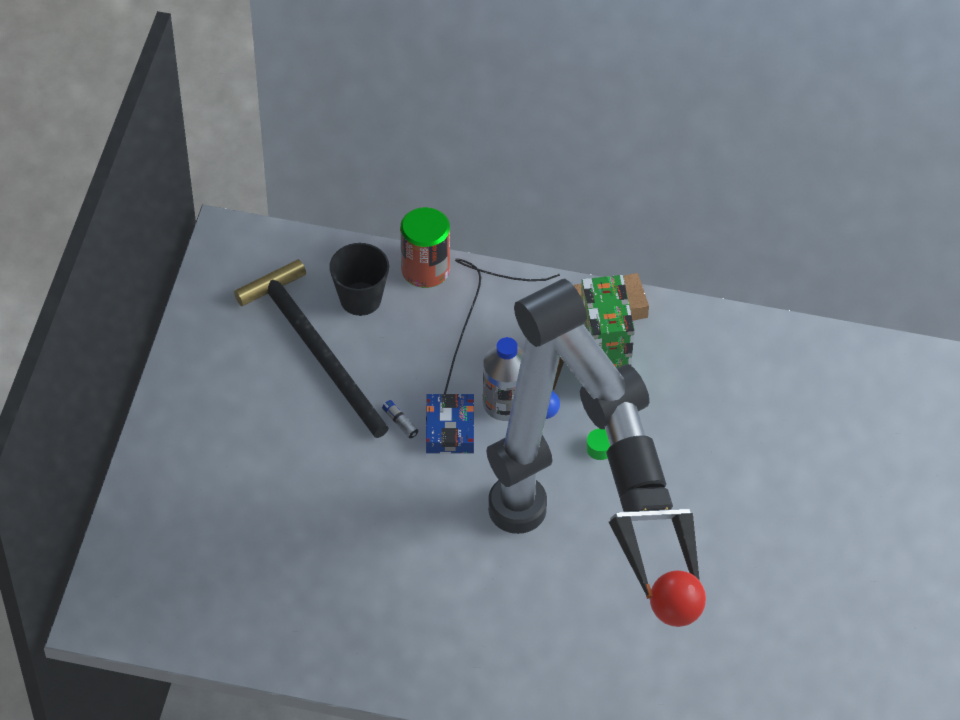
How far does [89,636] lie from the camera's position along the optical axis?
12.597ft

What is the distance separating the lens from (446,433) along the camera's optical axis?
157.62 inches

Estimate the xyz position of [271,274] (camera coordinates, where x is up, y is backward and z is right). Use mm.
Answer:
(128, -4170, -312)

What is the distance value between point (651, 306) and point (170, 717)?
3.922 feet

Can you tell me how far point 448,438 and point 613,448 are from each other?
444 mm

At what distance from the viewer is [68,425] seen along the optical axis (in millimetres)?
3811

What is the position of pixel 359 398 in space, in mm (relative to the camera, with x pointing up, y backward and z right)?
(-56, -4042, -175)

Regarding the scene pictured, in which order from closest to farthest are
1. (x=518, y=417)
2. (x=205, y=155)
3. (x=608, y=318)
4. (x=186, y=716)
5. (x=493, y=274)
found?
1. (x=518, y=417)
2. (x=608, y=318)
3. (x=493, y=274)
4. (x=186, y=716)
5. (x=205, y=155)

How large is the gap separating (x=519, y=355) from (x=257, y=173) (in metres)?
1.592

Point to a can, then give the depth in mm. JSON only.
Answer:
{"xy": [425, 247], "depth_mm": 4104}

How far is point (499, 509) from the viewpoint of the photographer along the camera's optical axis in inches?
154.46

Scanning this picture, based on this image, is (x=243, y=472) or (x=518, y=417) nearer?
(x=518, y=417)

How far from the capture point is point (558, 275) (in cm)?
420.3

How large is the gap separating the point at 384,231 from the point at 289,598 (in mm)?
1085

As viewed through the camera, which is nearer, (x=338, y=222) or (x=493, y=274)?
(x=493, y=274)

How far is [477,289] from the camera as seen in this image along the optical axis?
418.6 cm

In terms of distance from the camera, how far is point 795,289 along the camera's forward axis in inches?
184.41

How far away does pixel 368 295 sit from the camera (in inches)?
161.63

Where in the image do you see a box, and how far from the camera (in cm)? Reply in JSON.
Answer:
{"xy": [450, 423], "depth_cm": 401.4}
